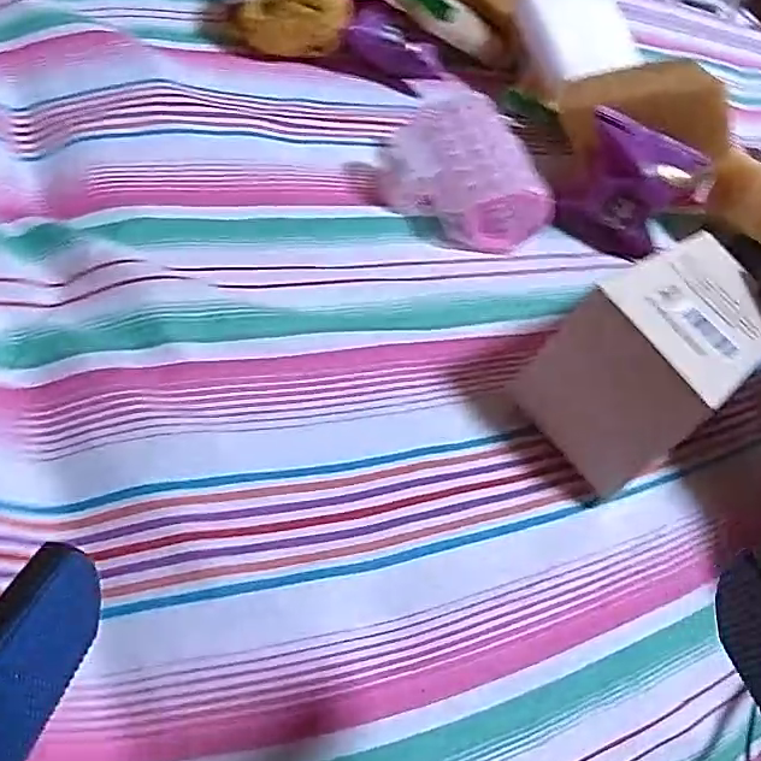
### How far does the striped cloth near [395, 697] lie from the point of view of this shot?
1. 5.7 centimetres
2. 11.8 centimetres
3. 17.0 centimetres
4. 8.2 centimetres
3

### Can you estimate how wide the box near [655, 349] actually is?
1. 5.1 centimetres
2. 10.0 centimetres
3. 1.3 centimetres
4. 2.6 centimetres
1

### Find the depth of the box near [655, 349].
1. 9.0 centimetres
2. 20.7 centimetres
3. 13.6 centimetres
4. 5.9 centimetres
2

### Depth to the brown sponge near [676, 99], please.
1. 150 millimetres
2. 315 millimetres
2

